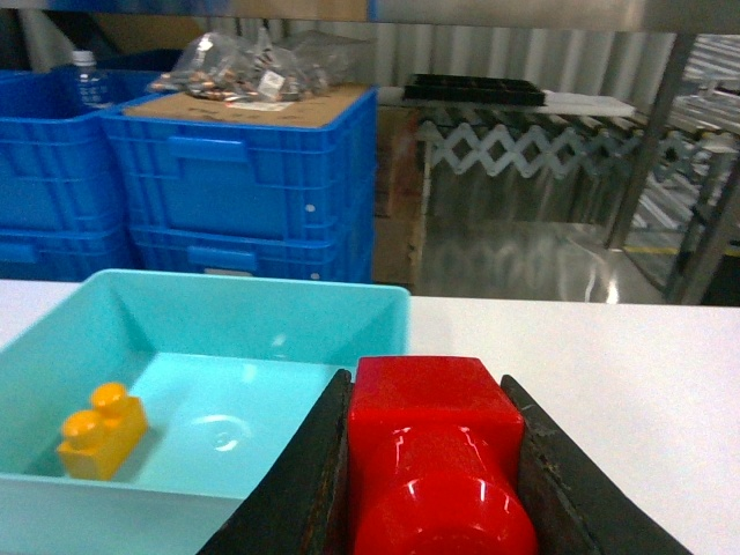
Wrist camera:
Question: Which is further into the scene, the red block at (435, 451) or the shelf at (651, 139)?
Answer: the shelf

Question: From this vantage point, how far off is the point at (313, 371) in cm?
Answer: about 49 cm

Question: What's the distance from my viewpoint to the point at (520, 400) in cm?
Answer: about 9 cm

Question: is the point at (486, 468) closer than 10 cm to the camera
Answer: yes

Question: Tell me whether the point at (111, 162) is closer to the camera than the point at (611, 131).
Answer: yes

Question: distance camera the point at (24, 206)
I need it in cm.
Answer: about 64 cm

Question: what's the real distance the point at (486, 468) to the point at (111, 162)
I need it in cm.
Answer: about 73 cm

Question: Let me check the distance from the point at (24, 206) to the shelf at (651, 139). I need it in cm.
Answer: about 133 cm

